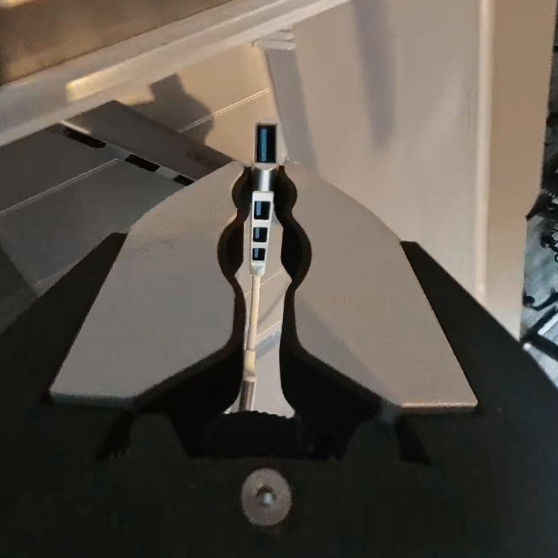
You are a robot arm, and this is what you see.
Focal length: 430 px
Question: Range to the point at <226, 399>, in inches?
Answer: 3.2 inches

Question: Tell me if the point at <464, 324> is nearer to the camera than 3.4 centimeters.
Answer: no

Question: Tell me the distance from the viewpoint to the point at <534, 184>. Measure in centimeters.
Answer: 37.6 centimeters

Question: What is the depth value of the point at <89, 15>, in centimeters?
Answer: 13.6 centimeters

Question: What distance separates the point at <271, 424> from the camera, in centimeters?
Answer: 20.5 centimeters

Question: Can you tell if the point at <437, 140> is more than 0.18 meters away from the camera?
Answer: yes

